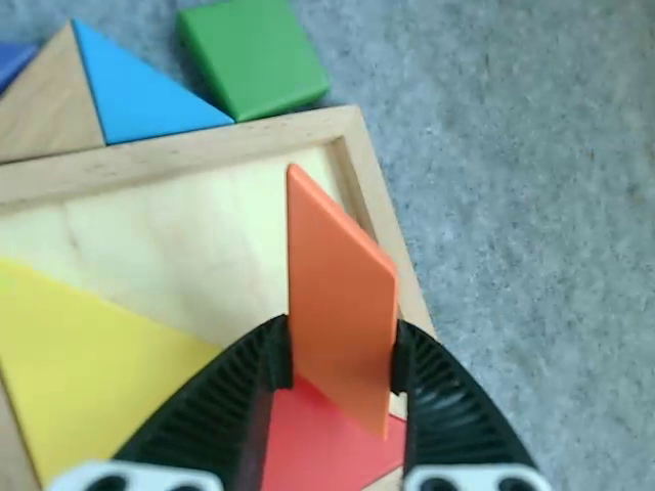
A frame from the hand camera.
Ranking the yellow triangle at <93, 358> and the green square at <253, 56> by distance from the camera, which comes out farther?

Probably the green square.

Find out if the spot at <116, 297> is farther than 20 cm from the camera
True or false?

False.

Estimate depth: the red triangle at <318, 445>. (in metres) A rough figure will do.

Maybe 0.13 m.

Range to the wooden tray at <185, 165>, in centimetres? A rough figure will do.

About 12 cm.

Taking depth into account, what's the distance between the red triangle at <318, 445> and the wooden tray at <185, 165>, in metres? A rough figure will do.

I'd say 0.08 m.

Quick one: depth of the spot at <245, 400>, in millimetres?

Looks like 90 mm.

